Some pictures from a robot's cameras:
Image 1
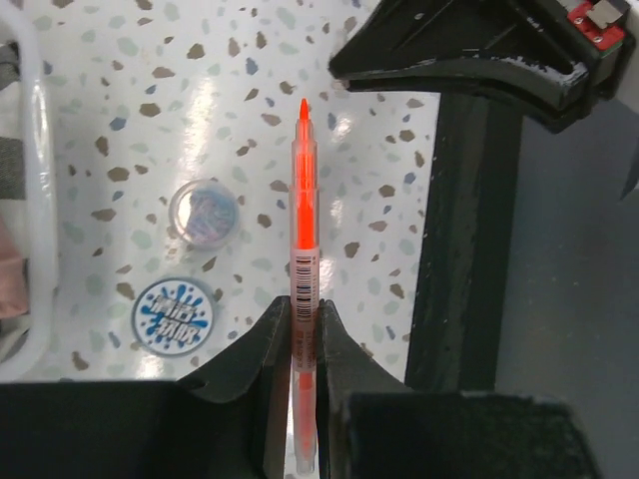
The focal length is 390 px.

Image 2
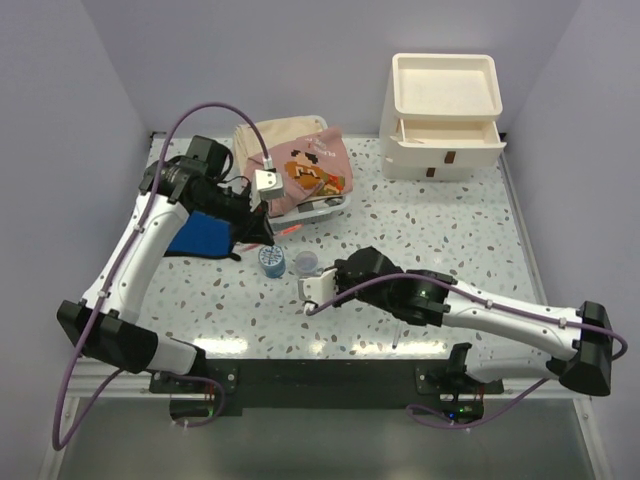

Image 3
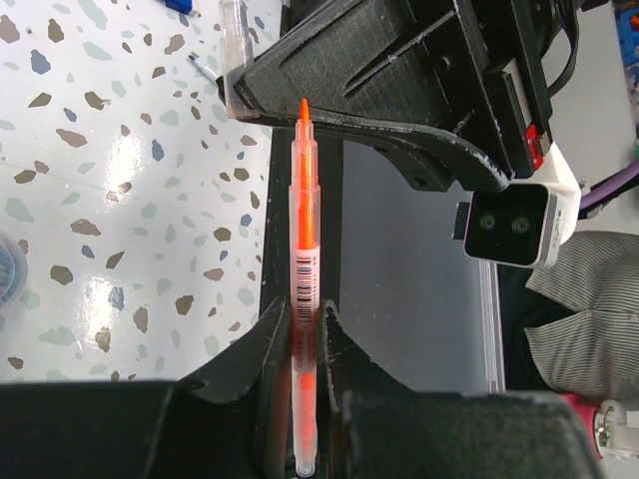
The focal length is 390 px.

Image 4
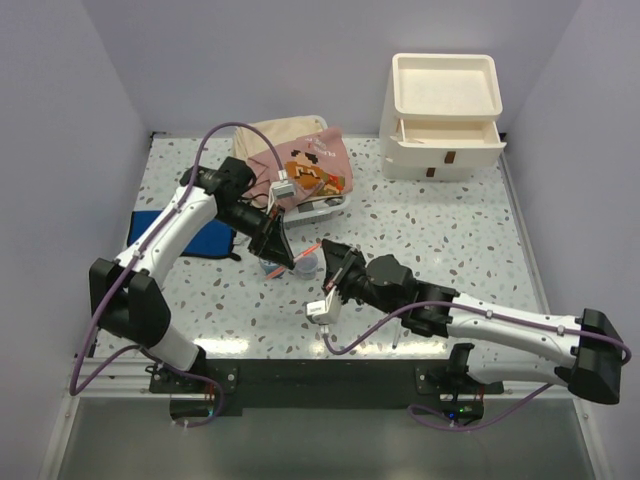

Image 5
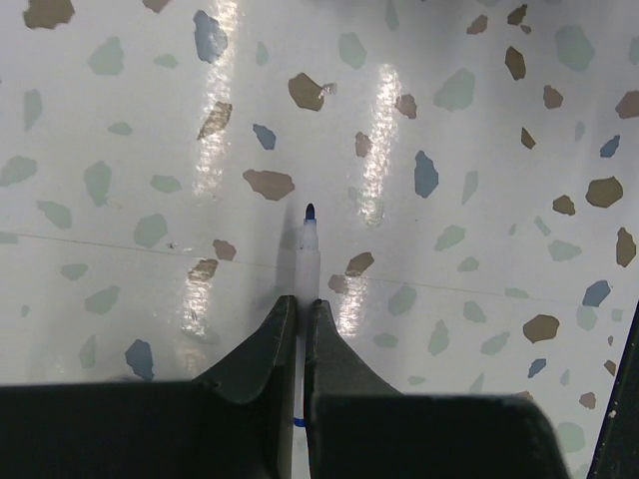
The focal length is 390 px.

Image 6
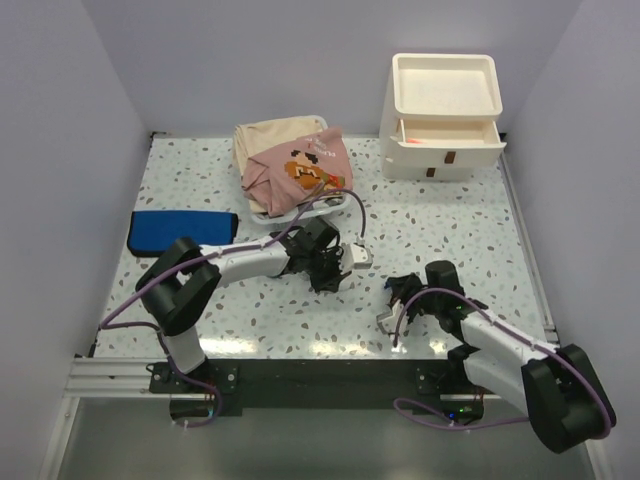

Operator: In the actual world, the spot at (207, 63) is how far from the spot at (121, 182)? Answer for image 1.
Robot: 14.9cm
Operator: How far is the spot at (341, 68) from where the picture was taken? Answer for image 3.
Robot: 12.9cm
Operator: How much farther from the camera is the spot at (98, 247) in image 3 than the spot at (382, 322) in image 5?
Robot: 12.7cm
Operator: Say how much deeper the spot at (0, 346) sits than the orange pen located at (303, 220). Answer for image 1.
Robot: 13.2cm
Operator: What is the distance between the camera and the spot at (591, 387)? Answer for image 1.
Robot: 47.6cm
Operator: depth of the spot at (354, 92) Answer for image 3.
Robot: 13.4cm
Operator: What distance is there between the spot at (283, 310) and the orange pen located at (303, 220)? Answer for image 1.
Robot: 3.0cm
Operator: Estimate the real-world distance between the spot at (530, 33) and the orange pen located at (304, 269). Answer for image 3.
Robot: 12.6cm
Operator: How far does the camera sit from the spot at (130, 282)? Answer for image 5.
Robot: 16.0cm
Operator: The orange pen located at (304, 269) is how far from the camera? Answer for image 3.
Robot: 12.8cm
